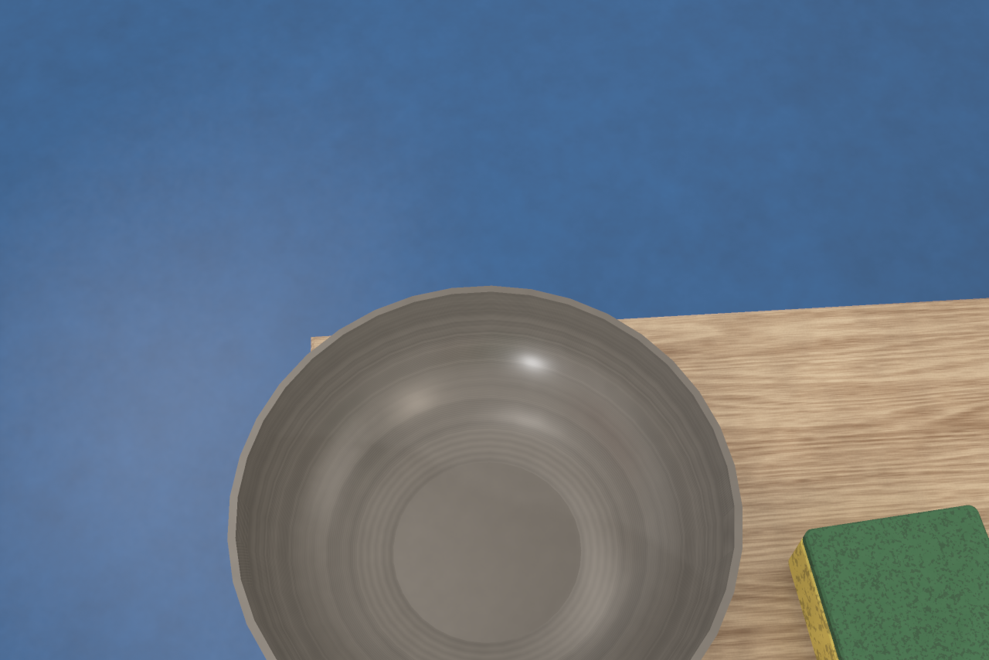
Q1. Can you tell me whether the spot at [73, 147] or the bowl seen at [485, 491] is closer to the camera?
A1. the bowl seen at [485, 491]

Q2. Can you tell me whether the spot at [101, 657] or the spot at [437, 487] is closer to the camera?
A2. the spot at [437, 487]

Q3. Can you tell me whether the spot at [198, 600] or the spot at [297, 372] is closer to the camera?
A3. the spot at [297, 372]

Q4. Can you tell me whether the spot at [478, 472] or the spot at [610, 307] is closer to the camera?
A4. the spot at [478, 472]

